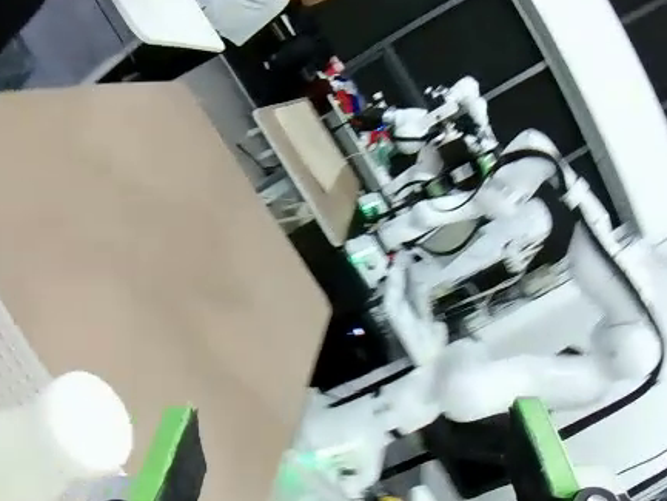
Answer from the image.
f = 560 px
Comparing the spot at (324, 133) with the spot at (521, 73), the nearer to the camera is the spot at (324, 133).
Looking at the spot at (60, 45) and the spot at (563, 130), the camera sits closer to the spot at (60, 45).
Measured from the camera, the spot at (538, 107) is 16.1 feet away.
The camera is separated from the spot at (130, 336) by 1.9 feet.
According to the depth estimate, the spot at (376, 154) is 14.4 feet from the camera.
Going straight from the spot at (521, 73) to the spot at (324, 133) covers 9.3 feet.
